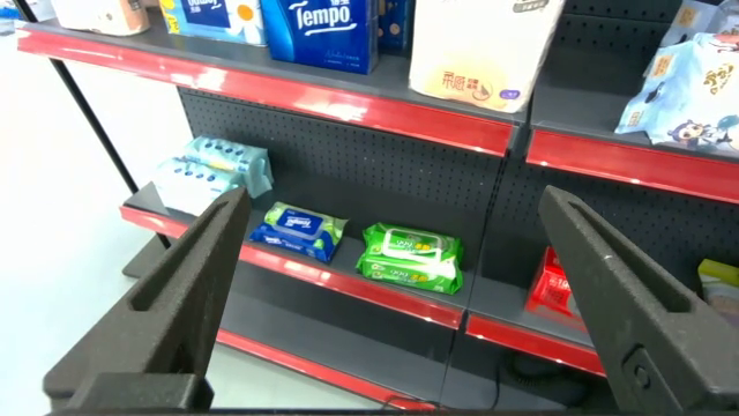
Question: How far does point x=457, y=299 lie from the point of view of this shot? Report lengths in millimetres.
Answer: Roughly 707 mm

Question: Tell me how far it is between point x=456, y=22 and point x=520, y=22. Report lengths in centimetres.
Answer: Roughly 6.5 cm

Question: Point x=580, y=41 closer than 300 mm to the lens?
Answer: No

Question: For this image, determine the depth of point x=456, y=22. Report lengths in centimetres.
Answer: Roughly 40.5 cm

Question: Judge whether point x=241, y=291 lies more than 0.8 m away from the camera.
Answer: Yes

